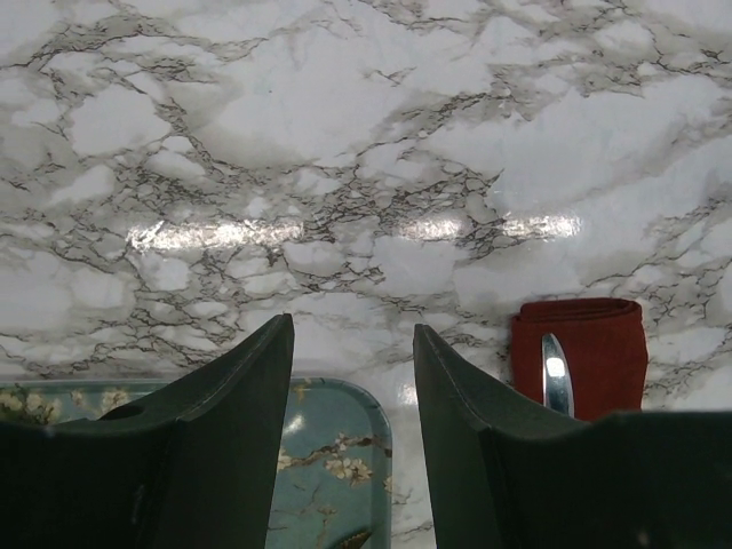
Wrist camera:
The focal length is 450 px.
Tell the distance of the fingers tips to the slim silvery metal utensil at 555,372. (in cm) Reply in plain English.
It's 20 cm.
